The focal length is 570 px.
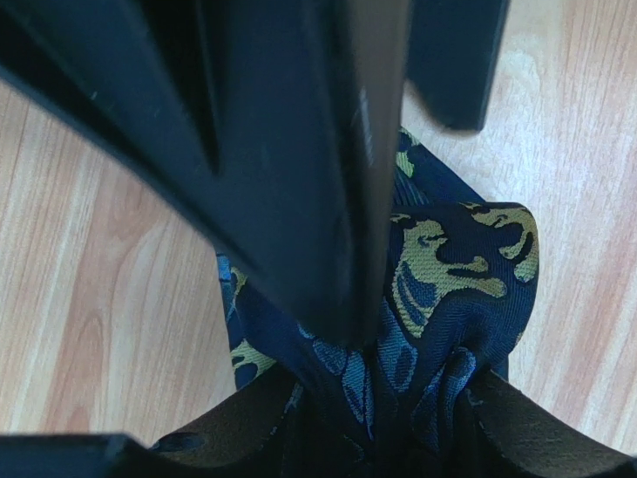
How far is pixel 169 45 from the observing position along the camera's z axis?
0.066 m

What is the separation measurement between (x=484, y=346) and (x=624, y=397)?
83mm

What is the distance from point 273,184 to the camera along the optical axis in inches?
3.01

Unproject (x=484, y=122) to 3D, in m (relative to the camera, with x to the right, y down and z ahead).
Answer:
(0.047, -0.033, 0.157)

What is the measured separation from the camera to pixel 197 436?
0.078 metres

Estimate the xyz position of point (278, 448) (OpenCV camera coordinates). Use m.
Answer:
(-0.005, 0.027, 0.072)

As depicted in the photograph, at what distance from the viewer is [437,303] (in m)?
0.096

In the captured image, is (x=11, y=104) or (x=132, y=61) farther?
(x=11, y=104)

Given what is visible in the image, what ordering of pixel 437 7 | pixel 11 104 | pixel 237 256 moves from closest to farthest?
pixel 237 256, pixel 437 7, pixel 11 104

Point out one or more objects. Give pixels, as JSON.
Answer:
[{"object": "tie", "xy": [459, 288]}]

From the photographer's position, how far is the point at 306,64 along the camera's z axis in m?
0.062

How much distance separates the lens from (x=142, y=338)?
0.560ft

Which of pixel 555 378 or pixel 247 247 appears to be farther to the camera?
pixel 555 378

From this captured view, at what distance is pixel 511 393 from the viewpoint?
9.3cm

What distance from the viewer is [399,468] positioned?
0.325ft

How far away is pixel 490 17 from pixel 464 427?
4.07 inches

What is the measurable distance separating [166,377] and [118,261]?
0.037 m
